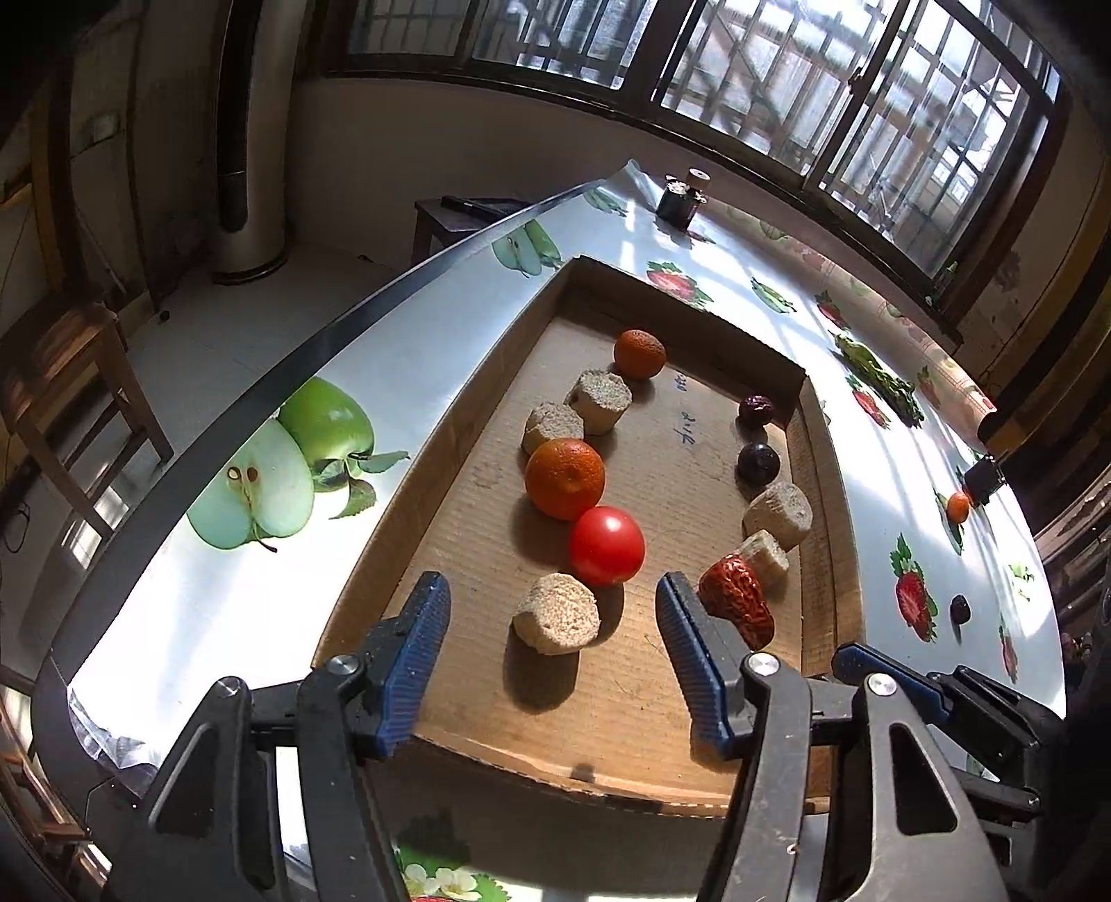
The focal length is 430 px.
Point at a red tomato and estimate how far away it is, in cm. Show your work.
Location: (607, 540)
Edge pixels: (607, 506), (607, 585)
Span in pixels = 585 - 506 = 79 px
Actual span ≈ 3.0 cm
Depth = focal length · actual span / span in pixels = 430 · 3.0 / 79 = 16.3 cm
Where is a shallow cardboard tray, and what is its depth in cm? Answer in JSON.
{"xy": [596, 721], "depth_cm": 13.6}
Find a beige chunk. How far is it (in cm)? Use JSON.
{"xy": [557, 615], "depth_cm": 13.7}
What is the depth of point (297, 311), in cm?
126.7
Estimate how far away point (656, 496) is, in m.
0.207
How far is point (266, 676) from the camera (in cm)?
11.0
